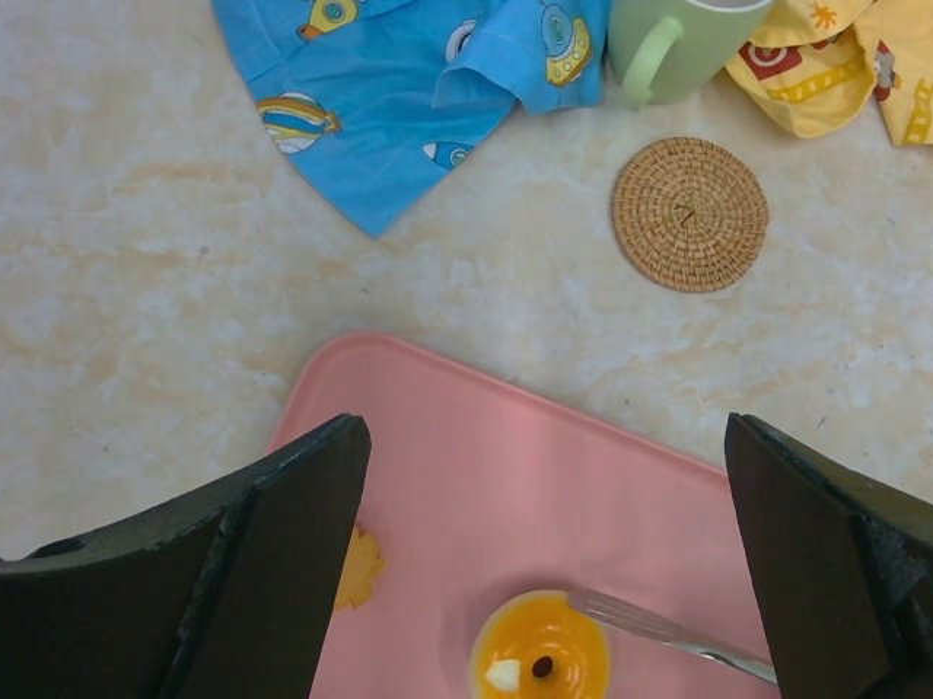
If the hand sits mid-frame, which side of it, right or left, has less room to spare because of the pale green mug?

Right.

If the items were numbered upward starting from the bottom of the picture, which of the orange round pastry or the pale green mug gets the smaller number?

The orange round pastry.

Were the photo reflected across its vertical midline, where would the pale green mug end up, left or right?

Left.

